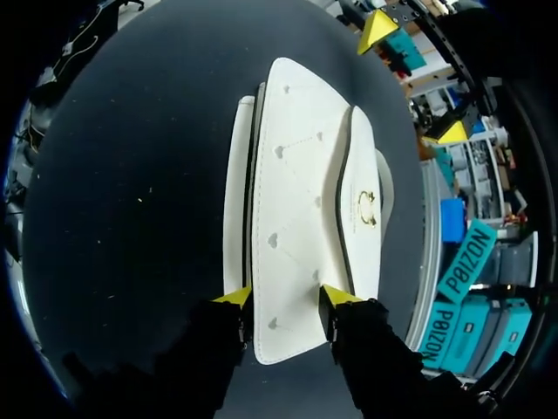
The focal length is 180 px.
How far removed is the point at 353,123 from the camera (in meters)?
0.133

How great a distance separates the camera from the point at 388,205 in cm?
26.4

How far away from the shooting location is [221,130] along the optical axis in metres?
0.130

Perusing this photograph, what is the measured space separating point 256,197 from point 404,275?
0.359 meters

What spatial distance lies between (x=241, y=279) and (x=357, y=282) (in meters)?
0.088

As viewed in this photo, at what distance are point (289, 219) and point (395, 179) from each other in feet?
0.932

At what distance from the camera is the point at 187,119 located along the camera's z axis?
114 millimetres

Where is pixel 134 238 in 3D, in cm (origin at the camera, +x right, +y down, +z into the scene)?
(-10.5, 1.5, 9.2)

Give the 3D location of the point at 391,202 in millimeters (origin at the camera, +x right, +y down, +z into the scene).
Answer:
(166, -24, 269)

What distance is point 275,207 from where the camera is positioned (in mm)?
93

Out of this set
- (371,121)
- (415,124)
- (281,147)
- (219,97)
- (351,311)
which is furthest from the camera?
(415,124)

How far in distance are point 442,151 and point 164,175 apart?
2503 mm

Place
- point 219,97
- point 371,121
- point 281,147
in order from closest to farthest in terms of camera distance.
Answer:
point 281,147, point 219,97, point 371,121

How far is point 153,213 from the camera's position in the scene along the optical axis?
0.101 metres

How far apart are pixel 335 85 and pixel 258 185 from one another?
237 millimetres

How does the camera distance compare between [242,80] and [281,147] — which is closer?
[281,147]

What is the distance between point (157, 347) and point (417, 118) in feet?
7.126

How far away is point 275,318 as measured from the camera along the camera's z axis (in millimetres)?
90

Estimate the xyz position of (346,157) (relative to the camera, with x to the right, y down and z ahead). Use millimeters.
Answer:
(41, -43, 124)

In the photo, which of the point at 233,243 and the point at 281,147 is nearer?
the point at 281,147

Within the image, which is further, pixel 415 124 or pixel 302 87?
pixel 415 124

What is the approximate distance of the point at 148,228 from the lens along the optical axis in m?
0.099

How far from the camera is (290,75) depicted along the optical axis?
100 millimetres
